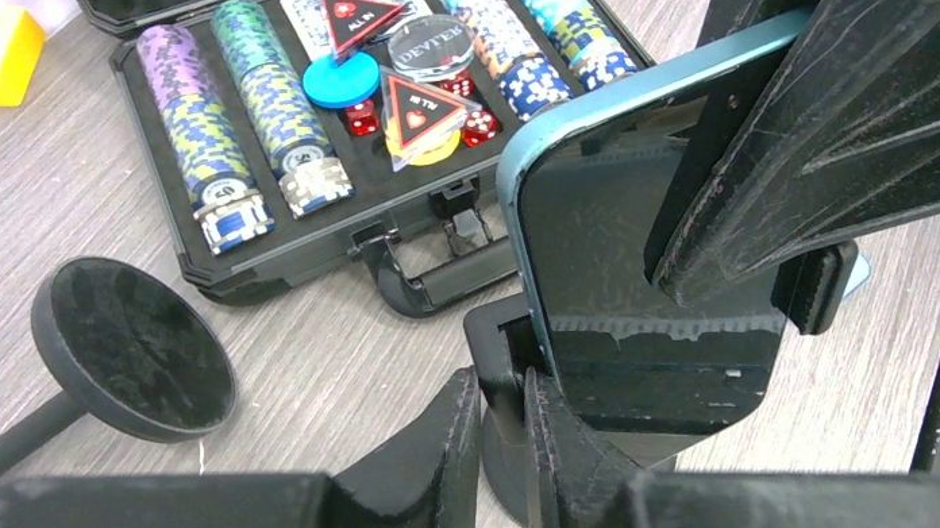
Relative to the gripper, how far over to the left or right is the black round disc seen at (x=130, y=350)?
Left: 19.0 cm.
In which direction and by how much should the end effector translate sideways to align with the phone seen at (x=659, y=363)?
Right: 4.2 cm.
